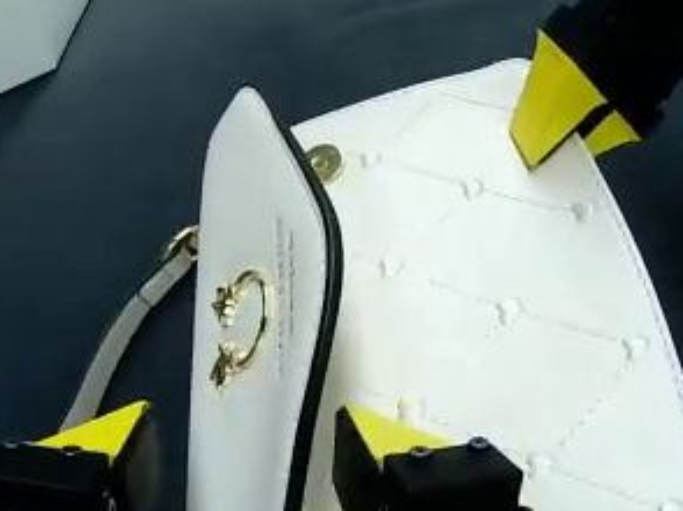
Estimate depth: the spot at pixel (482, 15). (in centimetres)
30.1 cm.

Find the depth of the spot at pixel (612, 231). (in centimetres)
14.3 cm.

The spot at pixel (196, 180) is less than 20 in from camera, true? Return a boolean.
True

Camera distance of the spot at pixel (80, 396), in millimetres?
202 mm.

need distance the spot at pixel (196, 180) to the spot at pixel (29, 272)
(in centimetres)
11.9 cm.

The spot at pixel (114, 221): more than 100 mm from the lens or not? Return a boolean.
True

